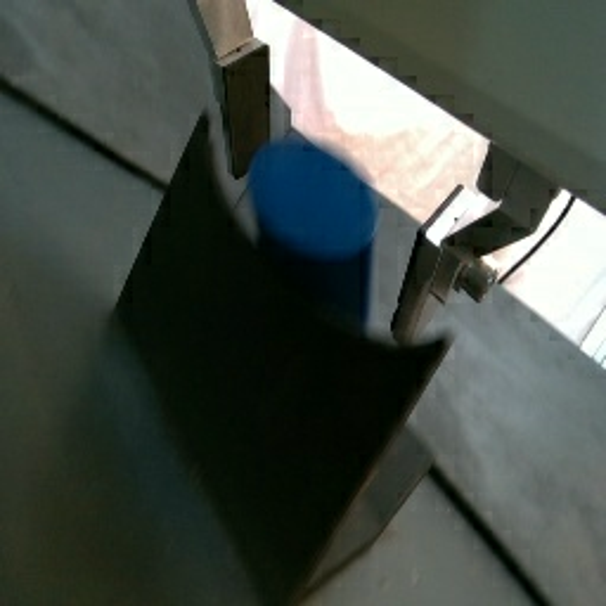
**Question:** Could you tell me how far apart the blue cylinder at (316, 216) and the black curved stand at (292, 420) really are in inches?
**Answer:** 1.9 in

